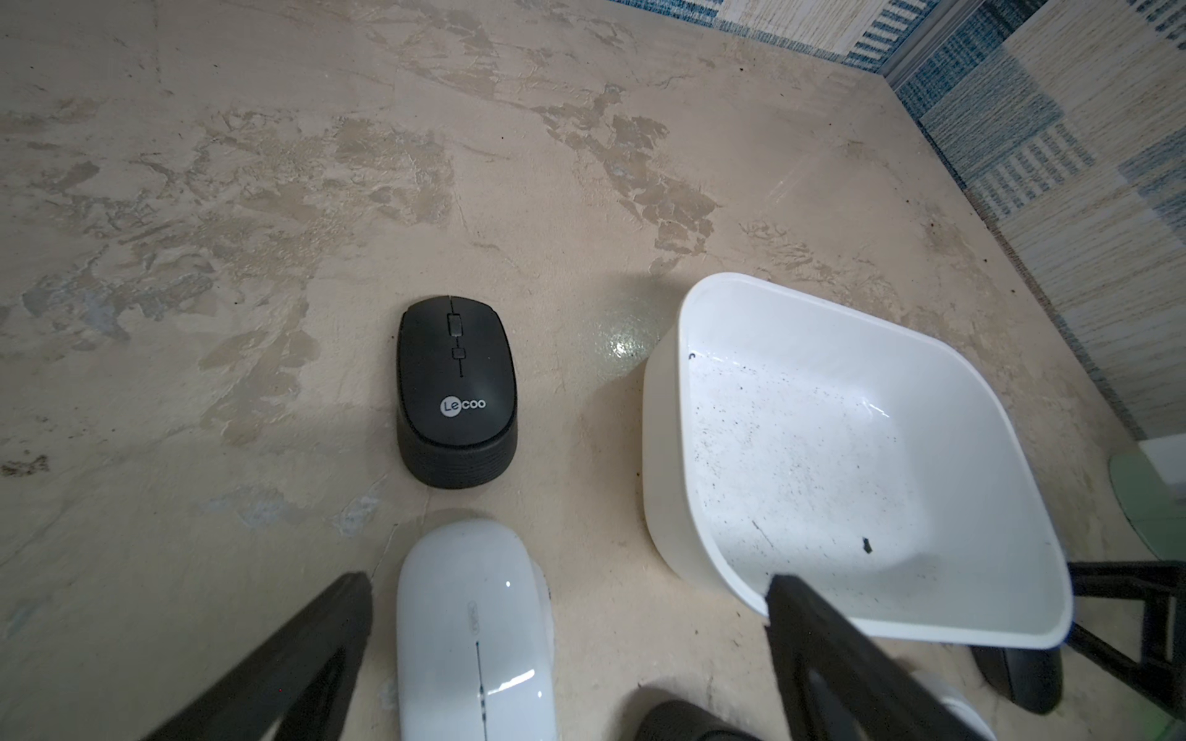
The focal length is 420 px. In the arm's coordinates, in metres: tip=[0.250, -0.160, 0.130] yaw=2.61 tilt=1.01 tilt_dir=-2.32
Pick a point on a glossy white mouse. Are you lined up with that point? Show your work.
Glossy white mouse: pixel (475, 634)
Spot straight below the gripper: (507, 598)
Gap right in the image ≈ -0.011 m
Gap up in the image ≈ -0.010 m
Image right, in the arm's axes = (cos(yaw), sin(yaw)) = (cos(2.61), sin(2.61)) = (-0.862, 0.507)
Image up, in the arm's axes = (-sin(yaw), cos(yaw)) = (-0.507, -0.862)
Move = gap right × image right + gap up × image up = -0.011 × (-0.862, 0.507) + (-0.010) × (-0.507, -0.862) = (0.015, 0.003) m
Target = tip + move = (0.250, -0.160) + (0.015, 0.003) = (0.265, -0.157) m
Distance to move = √(0.015² + 0.003²) = 0.015 m
Lined up (within 0.02 m)? 0.015 < 0.02, so yes
